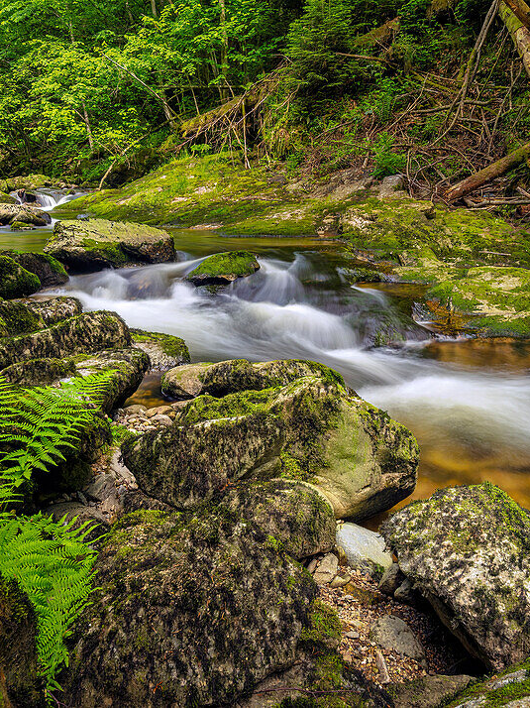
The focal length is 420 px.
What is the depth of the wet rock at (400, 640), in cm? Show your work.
Endpoints: (369, 632), (423, 650)
True size ~ 29.8 cm
Apparent size = sqrt((423 - 369)**2 + (650 - 632)**2) = 57 px
Depth = focal length * true size / apparent size = 420 * 29.8 / 57 = 219.6 cm
